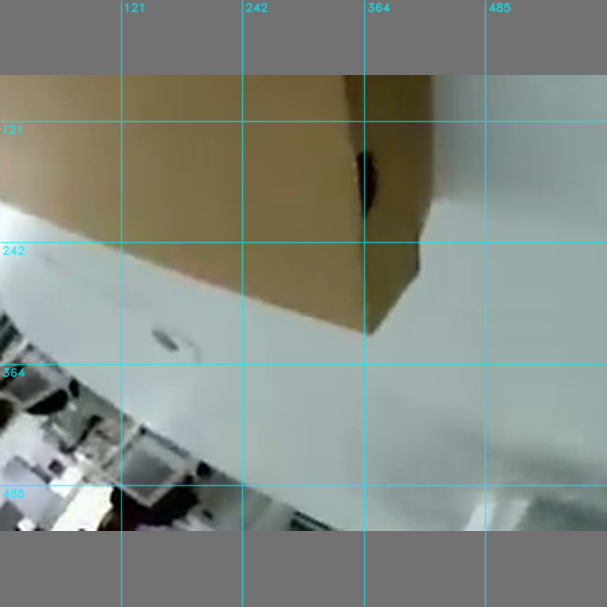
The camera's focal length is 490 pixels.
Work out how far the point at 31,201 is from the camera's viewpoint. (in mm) 241 mm.
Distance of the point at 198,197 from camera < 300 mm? Yep.
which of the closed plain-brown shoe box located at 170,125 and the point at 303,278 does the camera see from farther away The point at 303,278.
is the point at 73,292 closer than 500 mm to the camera Nope.
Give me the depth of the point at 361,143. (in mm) 132 mm.
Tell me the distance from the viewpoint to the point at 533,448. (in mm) 393 mm.
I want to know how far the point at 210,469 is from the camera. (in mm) 2866 mm.
